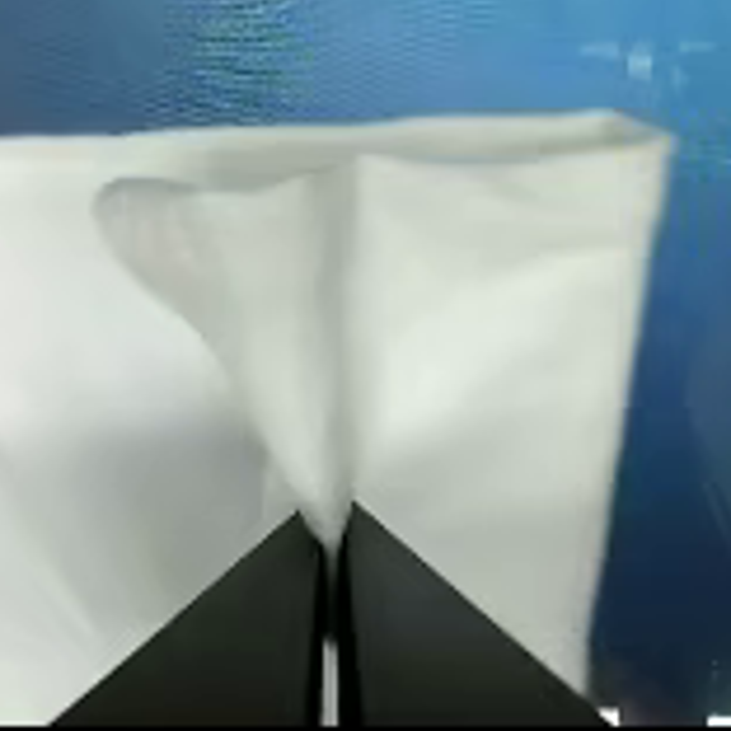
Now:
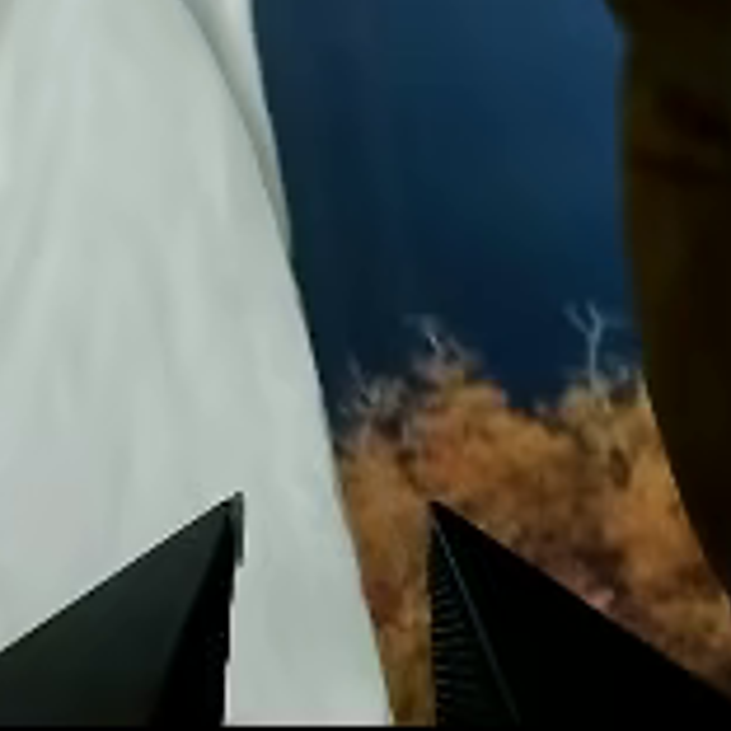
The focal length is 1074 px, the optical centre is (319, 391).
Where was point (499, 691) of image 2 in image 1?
on the gripper
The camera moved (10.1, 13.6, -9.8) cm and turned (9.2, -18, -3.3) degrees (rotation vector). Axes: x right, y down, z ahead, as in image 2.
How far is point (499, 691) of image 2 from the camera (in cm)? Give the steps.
Match in image 1: it moves with the camera, so can't triangulate
Estimated depth ~ 12.2 cm
